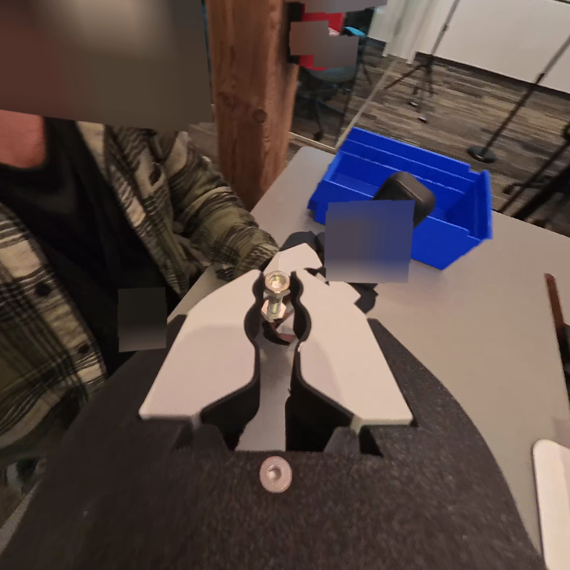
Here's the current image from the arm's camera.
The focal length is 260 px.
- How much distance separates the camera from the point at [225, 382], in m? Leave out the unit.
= 0.069
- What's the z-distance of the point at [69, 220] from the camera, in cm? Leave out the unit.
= 25.1
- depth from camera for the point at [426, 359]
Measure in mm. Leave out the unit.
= 399
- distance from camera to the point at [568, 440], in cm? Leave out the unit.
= 36.1
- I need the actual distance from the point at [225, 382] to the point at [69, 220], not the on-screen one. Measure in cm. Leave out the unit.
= 28.0
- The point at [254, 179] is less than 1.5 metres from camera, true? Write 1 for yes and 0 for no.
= 1
